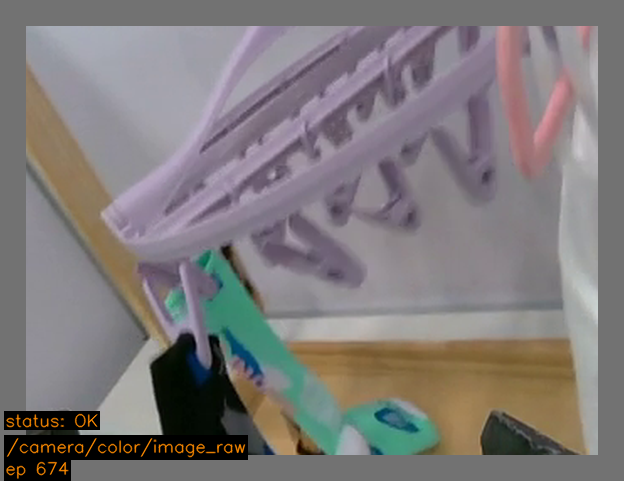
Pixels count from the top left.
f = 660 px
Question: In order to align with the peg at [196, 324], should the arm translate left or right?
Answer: Left

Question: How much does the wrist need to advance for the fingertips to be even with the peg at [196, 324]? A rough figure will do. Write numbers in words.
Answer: One hundred sixty-two millimetres

